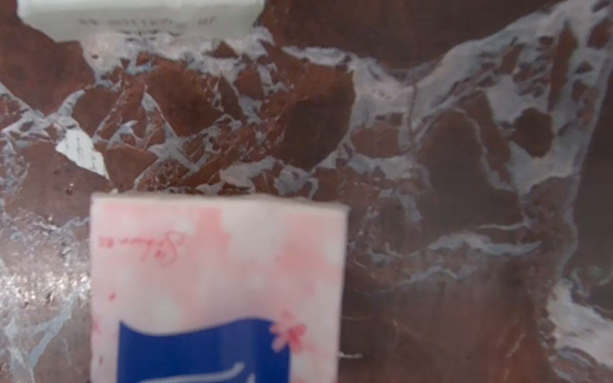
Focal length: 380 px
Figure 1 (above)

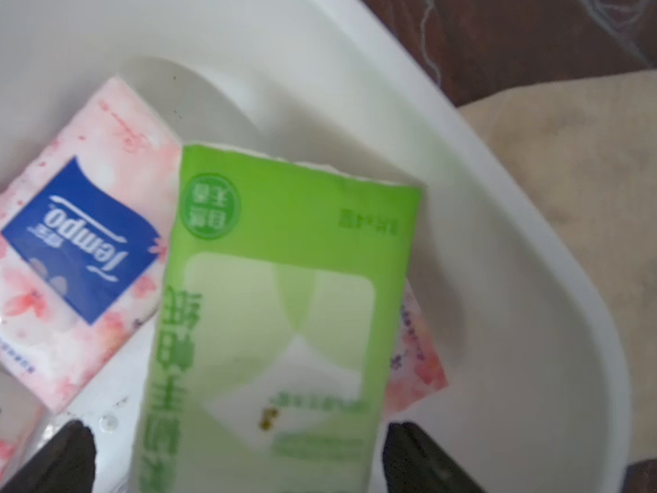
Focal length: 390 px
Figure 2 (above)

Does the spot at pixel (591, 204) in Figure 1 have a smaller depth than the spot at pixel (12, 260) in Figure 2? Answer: No
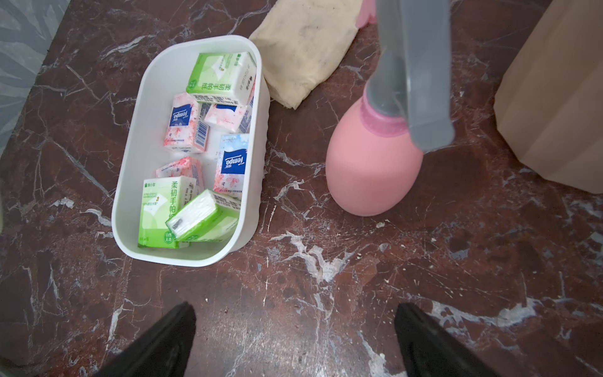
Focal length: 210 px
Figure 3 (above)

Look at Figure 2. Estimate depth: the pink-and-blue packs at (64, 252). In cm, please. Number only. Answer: 8.8
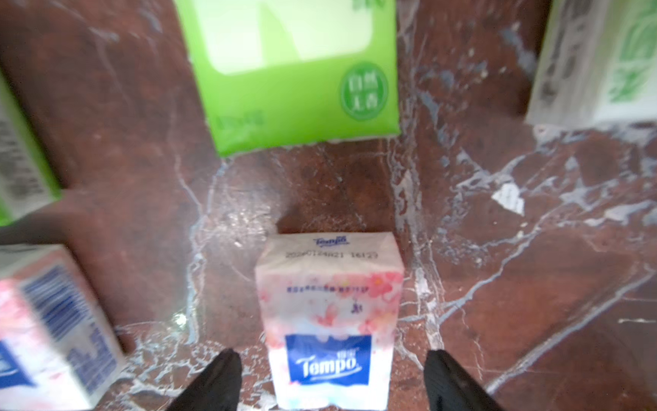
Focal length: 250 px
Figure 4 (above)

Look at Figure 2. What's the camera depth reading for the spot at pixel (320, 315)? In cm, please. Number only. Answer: 8.3
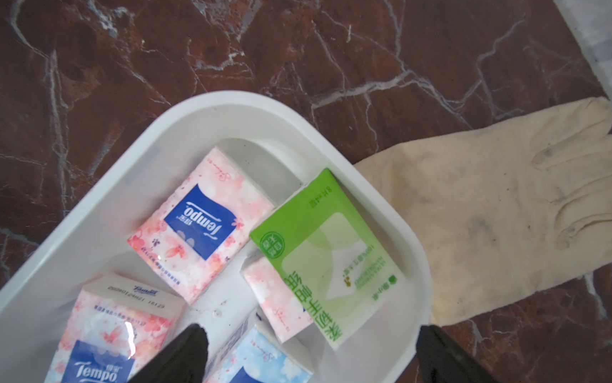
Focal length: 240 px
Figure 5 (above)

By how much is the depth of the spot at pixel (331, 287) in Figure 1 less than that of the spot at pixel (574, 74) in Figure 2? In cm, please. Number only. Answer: 9.0
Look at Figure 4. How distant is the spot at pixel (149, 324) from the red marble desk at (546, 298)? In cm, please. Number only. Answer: 20.6
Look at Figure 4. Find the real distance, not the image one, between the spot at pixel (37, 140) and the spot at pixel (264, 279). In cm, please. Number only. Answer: 10.5
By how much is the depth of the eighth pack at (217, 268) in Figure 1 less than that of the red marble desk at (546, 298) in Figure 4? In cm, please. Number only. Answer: 5.7
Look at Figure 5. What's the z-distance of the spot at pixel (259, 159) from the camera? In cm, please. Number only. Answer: 17.2
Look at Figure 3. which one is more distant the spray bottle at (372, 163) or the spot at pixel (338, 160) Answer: spot at pixel (338, 160)
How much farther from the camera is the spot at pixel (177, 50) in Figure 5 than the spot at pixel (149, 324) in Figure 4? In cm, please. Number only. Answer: 2.9
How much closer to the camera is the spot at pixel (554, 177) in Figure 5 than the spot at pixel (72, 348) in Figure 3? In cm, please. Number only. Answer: 9.9
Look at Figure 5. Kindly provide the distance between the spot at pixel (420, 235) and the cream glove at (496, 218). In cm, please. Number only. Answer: 6.8
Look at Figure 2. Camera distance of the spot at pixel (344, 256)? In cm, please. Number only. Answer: 8.3
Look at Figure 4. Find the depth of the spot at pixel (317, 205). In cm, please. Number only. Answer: 11.0
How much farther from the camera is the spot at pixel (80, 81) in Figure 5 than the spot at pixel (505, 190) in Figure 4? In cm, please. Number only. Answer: 5.9
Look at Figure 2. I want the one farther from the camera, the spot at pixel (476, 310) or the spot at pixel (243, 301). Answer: spot at pixel (476, 310)
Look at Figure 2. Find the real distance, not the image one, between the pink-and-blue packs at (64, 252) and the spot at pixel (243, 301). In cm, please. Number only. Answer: 5.2
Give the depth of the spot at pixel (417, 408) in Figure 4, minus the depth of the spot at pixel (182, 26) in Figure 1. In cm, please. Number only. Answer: 6.8
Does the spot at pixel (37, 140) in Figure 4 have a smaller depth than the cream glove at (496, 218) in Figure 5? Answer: Yes
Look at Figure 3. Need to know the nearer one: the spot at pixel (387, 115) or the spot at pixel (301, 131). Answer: spot at pixel (387, 115)
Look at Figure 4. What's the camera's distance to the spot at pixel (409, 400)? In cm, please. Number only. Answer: 15.5
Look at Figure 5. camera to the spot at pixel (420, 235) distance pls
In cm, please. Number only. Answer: 18.3
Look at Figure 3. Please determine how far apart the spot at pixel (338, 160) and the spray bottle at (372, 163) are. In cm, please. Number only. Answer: 3.0
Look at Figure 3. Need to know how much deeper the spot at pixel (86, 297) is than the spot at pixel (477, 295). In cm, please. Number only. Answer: 10.1
